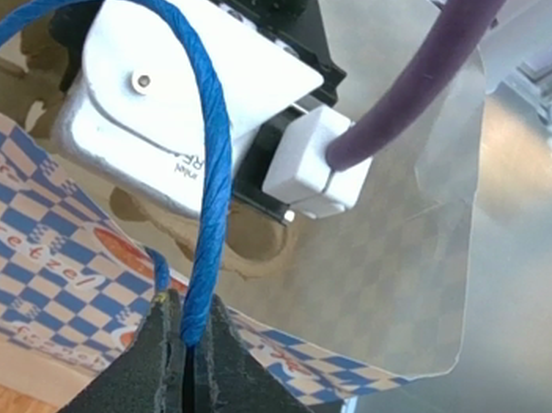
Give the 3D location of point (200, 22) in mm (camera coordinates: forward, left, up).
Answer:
(147, 17, 40)

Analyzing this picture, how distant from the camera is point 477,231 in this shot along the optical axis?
72.0 cm

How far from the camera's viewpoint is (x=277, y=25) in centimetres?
20.4

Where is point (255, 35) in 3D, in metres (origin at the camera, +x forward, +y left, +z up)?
(0.150, 0.005, 0.037)

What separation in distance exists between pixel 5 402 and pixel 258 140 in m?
0.33

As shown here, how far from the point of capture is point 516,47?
1.548ft

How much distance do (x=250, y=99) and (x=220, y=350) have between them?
0.197 feet

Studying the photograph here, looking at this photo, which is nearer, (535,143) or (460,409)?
(460,409)

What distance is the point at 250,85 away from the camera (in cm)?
14.8

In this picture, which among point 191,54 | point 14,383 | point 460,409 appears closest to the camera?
point 191,54

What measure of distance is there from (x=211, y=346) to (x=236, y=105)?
0.06 metres

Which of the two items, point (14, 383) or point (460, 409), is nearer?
point (14, 383)

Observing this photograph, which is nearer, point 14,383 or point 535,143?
point 14,383

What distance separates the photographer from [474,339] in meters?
0.66

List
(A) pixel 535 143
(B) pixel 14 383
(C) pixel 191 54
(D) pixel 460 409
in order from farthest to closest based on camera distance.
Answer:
(A) pixel 535 143 → (D) pixel 460 409 → (B) pixel 14 383 → (C) pixel 191 54

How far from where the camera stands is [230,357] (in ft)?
0.34

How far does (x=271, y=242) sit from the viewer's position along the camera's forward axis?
325mm

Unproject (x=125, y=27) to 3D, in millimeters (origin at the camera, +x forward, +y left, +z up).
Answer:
(137, 31, 37)

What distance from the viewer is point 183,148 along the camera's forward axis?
0.463 ft

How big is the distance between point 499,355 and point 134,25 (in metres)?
0.61

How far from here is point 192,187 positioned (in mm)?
146

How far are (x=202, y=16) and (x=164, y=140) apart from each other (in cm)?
3.0
